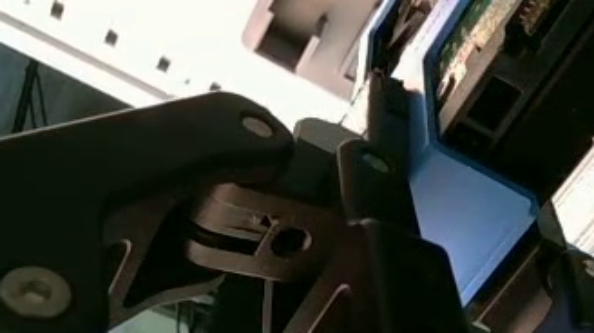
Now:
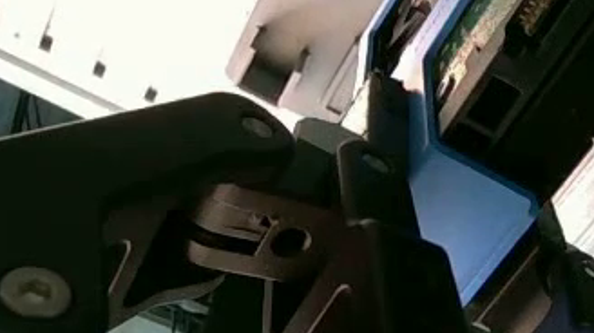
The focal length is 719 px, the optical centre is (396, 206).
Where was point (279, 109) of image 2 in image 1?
[296, 79]
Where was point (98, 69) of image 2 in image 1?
[110, 38]
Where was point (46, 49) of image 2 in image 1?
[57, 17]
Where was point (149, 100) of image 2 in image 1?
[161, 72]
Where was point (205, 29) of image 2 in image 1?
out of view
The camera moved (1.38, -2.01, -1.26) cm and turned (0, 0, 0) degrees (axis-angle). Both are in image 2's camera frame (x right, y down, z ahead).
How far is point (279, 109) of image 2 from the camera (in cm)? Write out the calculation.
In image 1: (296, 79)
Lens distortion: small
Without the rotation = (296, 79) rotated by (0, 0, 0) degrees = (296, 79)
Parallax in y = 79 - 109 = -30 px
Pixels from centre = 79 - 206 = -127 px
Depth = (focal length × move down - pixels from centre × move ahead) / parallax = (719 × (-2.01) - (-127) × (-1.26)) / (-30) = (-1445.19 - 160.02) / (-30) = -1605.21 / (-30) = 53.5 cm
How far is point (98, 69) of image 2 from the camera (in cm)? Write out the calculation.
In image 1: (110, 38)
Lens distortion: small
Without the rotation = (110, 38) rotated by (0, 0, 0) degrees = (110, 38)
Parallax in y = 38 - 69 = -31 px
Pixels from centre = 38 - 206 = -168 px
Depth = (focal length × move down - pixels from centre × move ahead) / parallax = (719 × (-2.01) - (-168) × (-1.26)) / (-31) = (-1445.19 - 211.68) / (-31) = -1656.87 / (-31) = 53.4 cm
